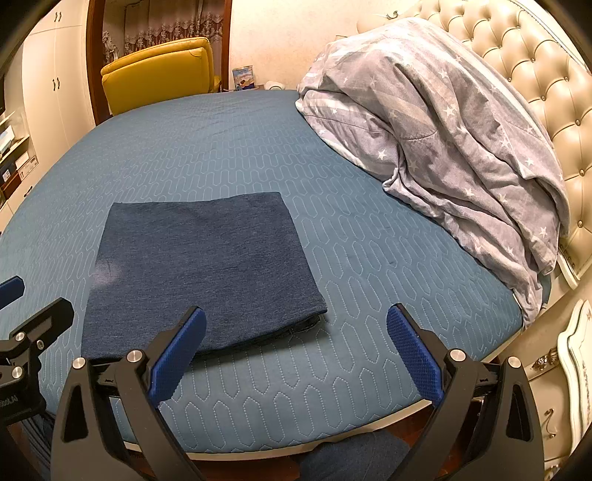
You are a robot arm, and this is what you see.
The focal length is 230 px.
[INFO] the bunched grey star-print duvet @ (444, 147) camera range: 39.0 centimetres
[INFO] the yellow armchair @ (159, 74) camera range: 101.7 centimetres
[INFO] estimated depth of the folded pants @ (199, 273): 29.2 centimetres
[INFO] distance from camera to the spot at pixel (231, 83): 175.0 centimetres
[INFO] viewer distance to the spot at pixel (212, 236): 33.6 centimetres
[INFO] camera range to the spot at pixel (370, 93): 44.9 centimetres
